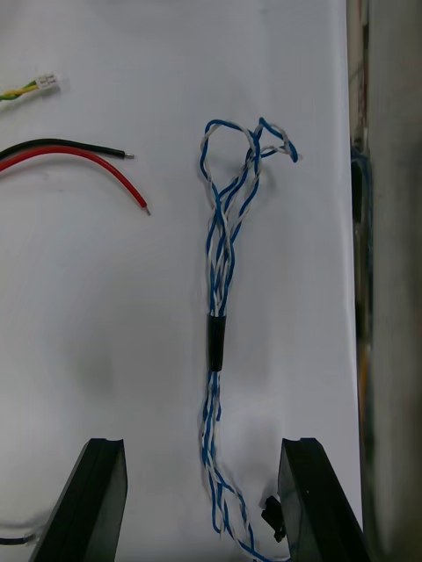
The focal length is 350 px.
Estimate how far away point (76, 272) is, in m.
0.114
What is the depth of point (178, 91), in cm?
10.5
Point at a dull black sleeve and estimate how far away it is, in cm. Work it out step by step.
Position in the image: (217, 342)
Endpoints: (214, 372), (216, 317)
Span in the image = sqrt((216 - 214)**2 + (372 - 317)**2) = 55 px
Actual span ~ 2.0 cm
Depth = focal length * actual span / span in the image = 350 * 2.0 / 55 = 12.7 cm
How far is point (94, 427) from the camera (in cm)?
12.5
